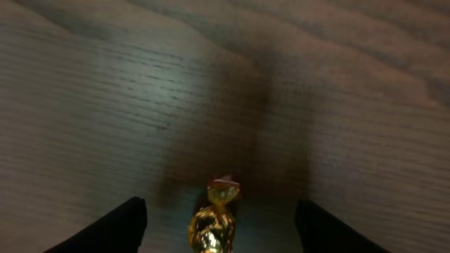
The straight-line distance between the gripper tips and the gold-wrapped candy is 0.4 inches.
